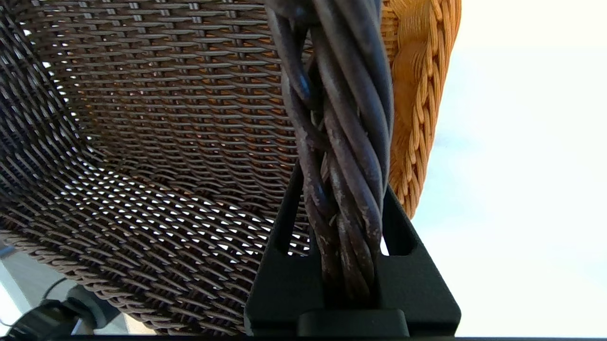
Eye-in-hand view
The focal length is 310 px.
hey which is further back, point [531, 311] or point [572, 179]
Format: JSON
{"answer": "point [531, 311]"}

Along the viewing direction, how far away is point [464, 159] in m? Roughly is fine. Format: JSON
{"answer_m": 0.30}

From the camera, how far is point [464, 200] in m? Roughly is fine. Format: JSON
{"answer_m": 0.31}

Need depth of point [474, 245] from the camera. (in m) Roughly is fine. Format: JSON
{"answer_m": 0.32}

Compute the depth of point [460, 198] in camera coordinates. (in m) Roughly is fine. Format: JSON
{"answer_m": 0.31}

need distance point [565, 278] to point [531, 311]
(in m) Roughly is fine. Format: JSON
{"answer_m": 0.05}

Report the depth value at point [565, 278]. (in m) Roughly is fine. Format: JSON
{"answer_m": 0.30}

